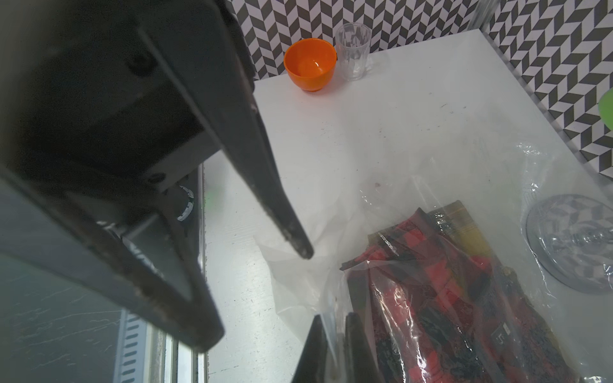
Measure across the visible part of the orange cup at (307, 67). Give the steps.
Actual size ≈ 11.7 cm
Endpoints: (303, 89), (314, 38)
Size in the image = √((314 - 303)² + (89 - 38)²) = 52 px
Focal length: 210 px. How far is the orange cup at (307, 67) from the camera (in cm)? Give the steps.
Depth = focal length · actual size / size in the image = 210 · 11.7 / 52 = 47.2 cm
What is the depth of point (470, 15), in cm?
54.0
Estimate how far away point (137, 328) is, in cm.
33.3
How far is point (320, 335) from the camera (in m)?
0.075
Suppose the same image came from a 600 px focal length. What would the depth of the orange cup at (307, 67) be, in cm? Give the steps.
Depth = focal length · actual size / size in the image = 600 · 11.7 / 52 = 135.0 cm
